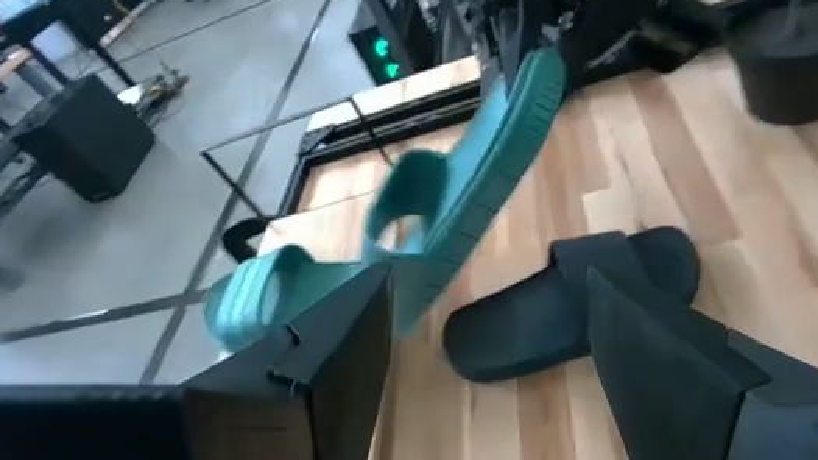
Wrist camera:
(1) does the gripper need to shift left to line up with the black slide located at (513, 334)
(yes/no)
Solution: no
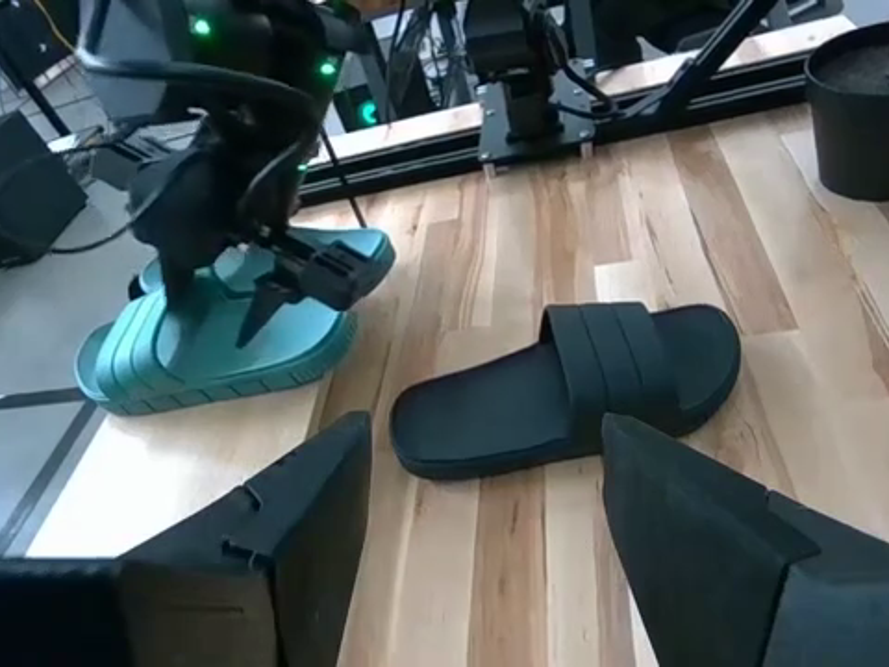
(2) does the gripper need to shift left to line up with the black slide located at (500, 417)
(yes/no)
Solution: no
